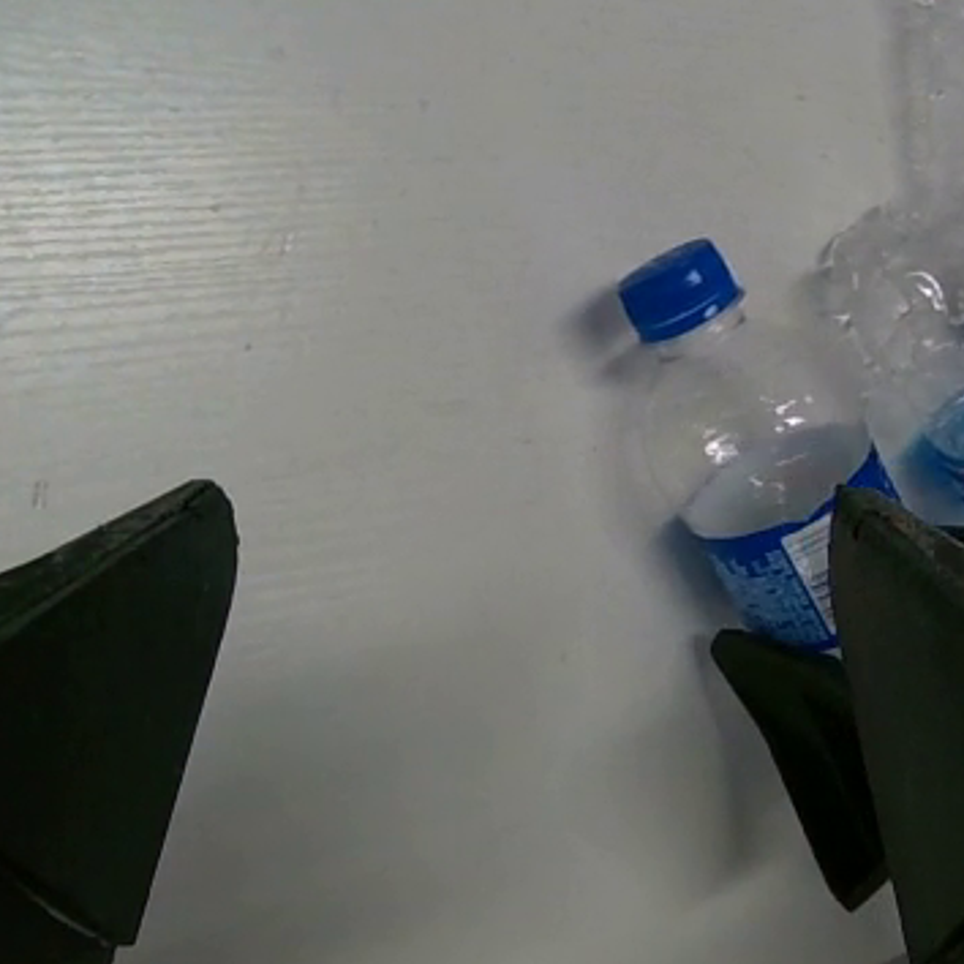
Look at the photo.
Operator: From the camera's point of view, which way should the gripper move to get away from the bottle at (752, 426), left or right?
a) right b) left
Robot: b)
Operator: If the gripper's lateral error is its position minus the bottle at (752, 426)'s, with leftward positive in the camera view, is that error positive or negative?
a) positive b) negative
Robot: a)
